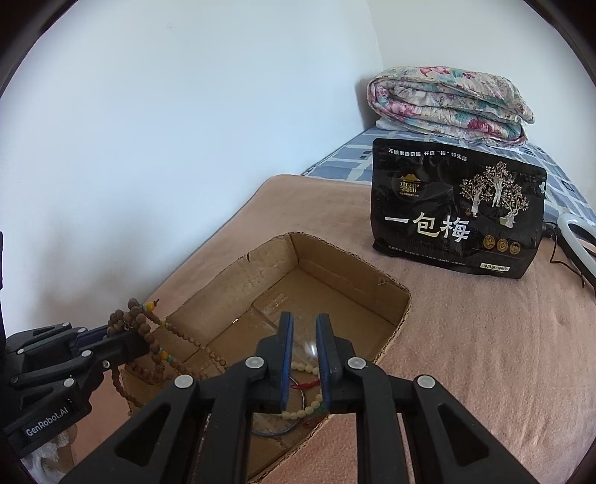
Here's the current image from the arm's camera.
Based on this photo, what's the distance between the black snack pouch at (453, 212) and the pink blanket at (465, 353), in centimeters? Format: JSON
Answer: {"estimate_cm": 16.1}
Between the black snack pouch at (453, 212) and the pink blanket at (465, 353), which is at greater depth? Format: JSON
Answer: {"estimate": "black snack pouch"}
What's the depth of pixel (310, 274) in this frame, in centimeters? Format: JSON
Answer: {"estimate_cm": 29.0}
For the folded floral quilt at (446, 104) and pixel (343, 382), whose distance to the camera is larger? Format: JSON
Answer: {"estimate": "folded floral quilt at (446, 104)"}
